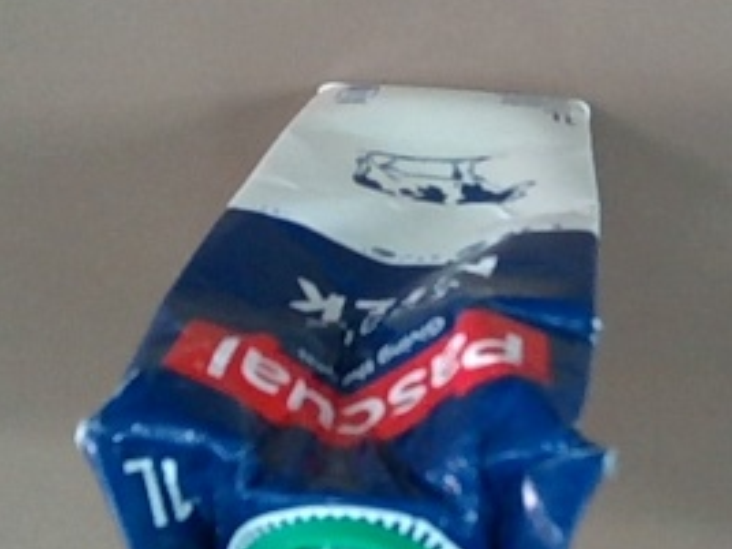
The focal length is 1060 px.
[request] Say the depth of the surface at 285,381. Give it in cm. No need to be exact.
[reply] Approximately 14cm.
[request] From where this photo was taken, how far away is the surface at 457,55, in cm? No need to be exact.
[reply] Looks like 28cm.
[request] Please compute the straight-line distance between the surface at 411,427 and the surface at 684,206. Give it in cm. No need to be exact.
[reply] That's roughly 19cm.
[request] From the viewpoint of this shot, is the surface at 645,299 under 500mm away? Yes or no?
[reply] Yes.
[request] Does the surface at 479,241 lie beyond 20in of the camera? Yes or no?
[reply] No.
